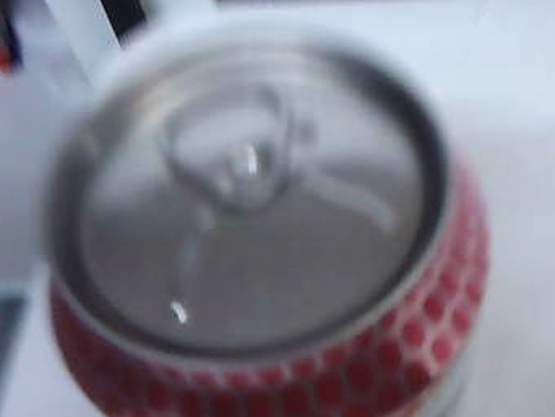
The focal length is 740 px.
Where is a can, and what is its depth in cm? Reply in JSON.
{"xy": [263, 307], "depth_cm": 9.1}
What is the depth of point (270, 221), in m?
0.10
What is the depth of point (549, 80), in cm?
25.5
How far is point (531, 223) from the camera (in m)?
0.22
